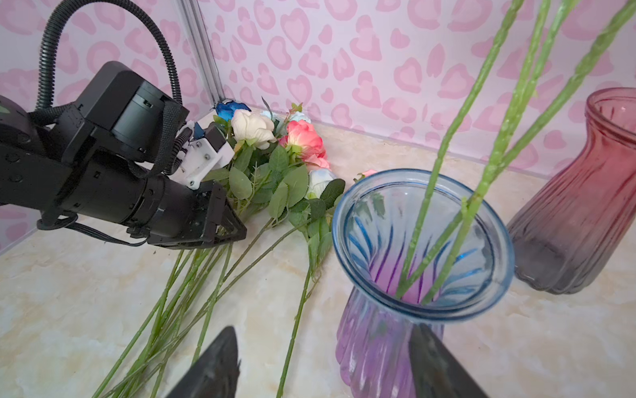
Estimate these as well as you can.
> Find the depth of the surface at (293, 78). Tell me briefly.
Approximately 66.1 centimetres.
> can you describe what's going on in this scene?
a black robot arm is reaching over a bunch of long-stemmed flowers lying on a pale, marble-look surface. there are colored glass containers nearby, one with green stems standing in it. the backdrop is pink with a heart pattern.
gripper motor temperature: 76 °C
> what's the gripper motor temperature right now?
76 °c
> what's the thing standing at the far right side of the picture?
a reddish ribbed glass vase
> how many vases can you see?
there are two vases.
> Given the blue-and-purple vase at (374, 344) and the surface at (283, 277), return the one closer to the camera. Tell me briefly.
Going with the blue-and-purple vase at (374, 344).
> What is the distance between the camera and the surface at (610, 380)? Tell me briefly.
Somewhere near 28.5 centimetres.
